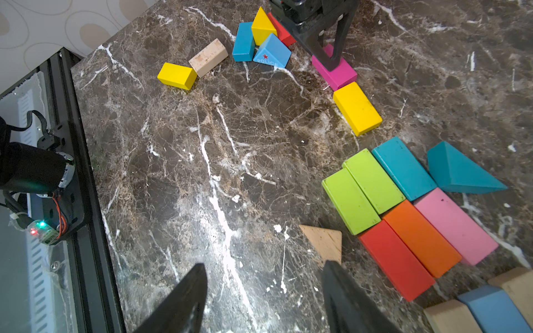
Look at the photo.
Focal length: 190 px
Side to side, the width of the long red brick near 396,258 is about 3.1 centimeters.
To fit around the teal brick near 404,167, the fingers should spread 3.1 centimeters.
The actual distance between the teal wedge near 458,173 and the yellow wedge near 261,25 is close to 28.5 centimeters.
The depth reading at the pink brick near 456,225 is 17.0 centimeters.
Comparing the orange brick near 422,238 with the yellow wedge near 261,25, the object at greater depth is the yellow wedge.
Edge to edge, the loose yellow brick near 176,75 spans 3.4 centimeters.
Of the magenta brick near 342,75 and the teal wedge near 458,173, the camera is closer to the teal wedge.
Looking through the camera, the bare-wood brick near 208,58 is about 29.8 centimeters away.
